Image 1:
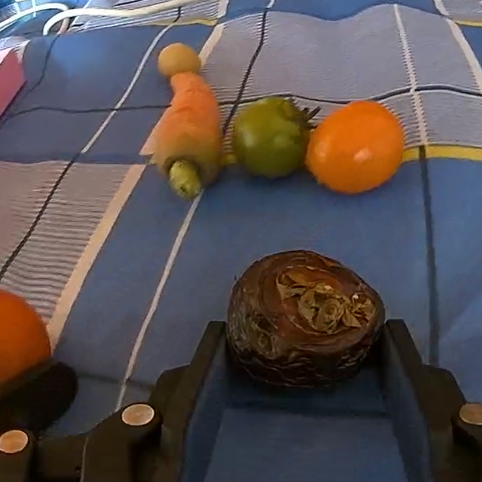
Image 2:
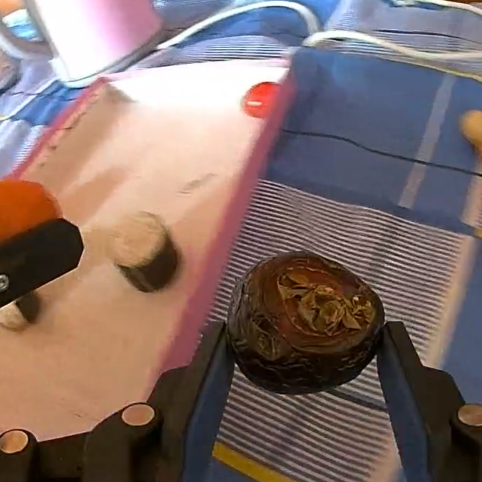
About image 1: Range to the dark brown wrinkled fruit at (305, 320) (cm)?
10.5 cm

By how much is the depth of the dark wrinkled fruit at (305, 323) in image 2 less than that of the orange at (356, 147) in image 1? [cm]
5.0 cm

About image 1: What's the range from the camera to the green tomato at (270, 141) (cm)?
16.1 cm

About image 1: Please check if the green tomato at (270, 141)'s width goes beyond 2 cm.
Yes

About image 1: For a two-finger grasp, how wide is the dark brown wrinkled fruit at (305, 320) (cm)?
4.0 cm

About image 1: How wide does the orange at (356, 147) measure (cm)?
3.8 cm

